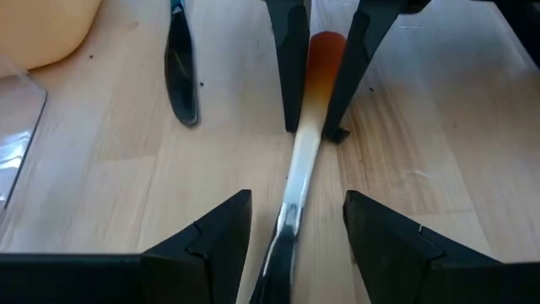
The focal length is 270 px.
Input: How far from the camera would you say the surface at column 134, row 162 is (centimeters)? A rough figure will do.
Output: 14 cm
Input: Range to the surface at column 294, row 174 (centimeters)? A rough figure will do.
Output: 11 cm
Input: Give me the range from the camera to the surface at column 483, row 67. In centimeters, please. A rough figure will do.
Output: 12 cm
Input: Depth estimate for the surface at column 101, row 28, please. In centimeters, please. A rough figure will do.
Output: 21 cm
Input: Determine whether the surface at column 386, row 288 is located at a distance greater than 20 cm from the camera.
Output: no
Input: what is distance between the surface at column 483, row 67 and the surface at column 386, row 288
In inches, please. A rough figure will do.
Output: 4 in
